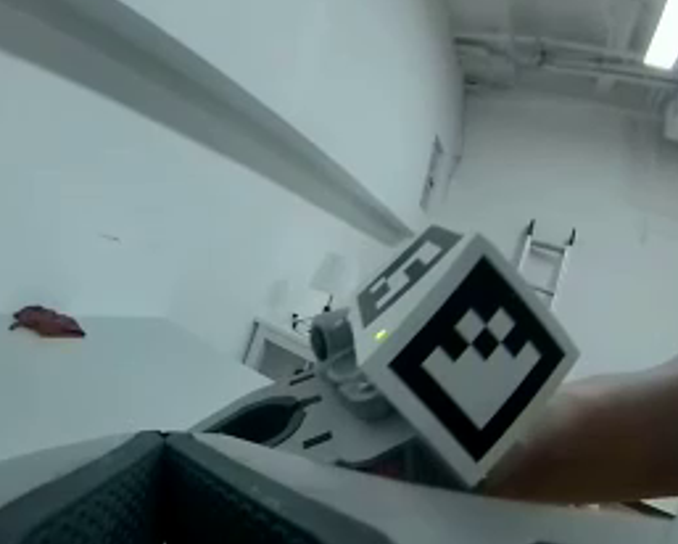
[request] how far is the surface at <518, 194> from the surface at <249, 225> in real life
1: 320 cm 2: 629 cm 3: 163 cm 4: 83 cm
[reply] 1
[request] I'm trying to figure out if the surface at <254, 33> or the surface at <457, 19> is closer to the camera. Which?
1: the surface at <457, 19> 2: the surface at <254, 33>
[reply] 2
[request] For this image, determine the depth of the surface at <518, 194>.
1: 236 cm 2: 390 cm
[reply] 2
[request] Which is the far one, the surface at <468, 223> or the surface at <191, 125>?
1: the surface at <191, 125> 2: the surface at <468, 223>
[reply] 2
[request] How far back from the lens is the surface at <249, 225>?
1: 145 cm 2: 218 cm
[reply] 1
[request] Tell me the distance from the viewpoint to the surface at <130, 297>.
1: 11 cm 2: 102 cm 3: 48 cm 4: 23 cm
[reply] 2
